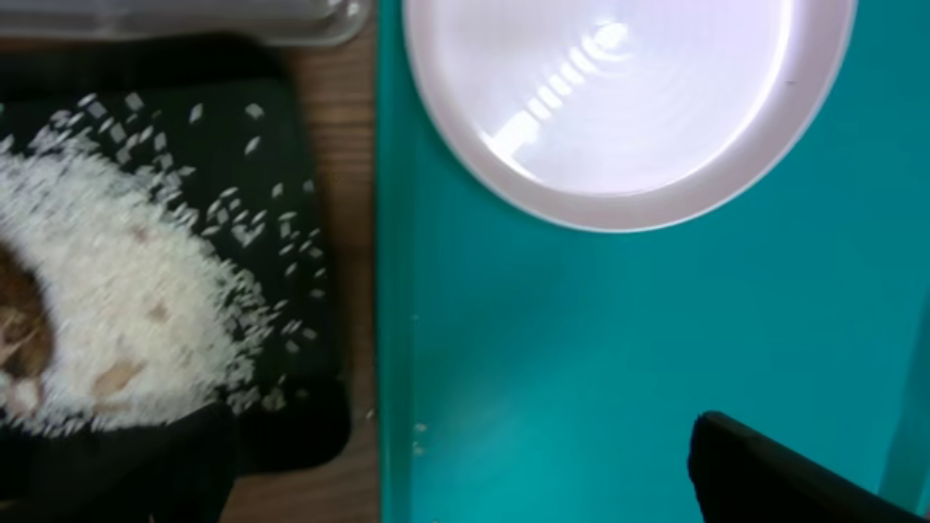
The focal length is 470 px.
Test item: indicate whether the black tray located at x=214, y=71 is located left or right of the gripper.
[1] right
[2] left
2
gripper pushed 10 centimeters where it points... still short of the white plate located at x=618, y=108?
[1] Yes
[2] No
1
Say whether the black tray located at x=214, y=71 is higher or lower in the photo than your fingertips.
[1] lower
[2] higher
2
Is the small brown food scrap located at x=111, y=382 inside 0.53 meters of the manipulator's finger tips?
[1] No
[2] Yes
2
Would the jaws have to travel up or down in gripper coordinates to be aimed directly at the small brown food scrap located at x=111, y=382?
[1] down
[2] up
1
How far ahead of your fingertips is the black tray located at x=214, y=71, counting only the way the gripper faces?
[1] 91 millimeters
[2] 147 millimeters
2
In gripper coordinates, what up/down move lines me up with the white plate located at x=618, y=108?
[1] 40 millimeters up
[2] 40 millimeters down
1
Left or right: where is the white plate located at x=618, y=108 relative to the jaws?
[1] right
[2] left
1
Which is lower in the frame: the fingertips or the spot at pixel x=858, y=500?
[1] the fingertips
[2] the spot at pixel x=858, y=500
2
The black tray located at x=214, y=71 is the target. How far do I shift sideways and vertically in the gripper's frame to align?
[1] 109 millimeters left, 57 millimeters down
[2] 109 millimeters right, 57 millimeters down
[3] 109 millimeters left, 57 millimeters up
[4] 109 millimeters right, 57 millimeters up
3
